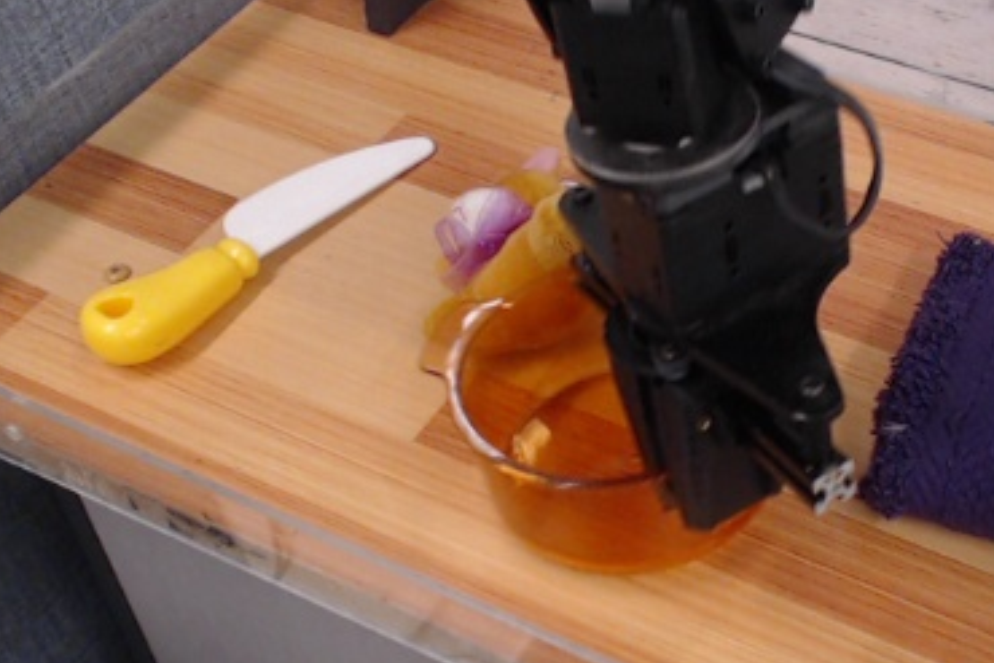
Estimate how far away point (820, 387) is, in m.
0.329
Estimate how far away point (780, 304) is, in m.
0.350
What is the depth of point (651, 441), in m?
0.388
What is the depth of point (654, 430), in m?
0.387
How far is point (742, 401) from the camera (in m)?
0.355
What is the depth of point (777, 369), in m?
0.335
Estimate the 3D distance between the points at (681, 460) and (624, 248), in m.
0.054
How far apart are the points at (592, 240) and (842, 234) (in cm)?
5.9
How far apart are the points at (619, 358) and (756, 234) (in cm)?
5.3
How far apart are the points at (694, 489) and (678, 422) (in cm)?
2.2
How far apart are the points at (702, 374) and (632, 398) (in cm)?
3.0
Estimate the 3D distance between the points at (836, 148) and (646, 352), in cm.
6.6
